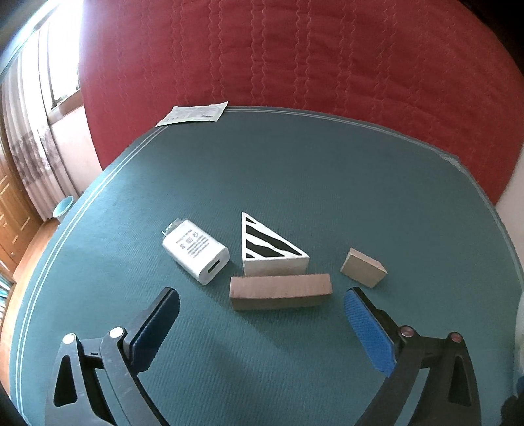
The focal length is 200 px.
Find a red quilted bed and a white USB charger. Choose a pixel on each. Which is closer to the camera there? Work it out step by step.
Red quilted bed: at (295, 59), depth ≈ 31.8 cm
White USB charger: at (196, 251), depth ≈ 12.8 cm
Compare the depths: 12.8 < 31.8
Closer: white USB charger
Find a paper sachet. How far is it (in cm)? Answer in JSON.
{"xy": [193, 115], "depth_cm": 34.8}
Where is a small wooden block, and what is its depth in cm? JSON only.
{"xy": [364, 267], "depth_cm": 12.3}
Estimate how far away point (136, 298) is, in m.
0.125
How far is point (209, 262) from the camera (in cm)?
12.4
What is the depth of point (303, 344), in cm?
11.0
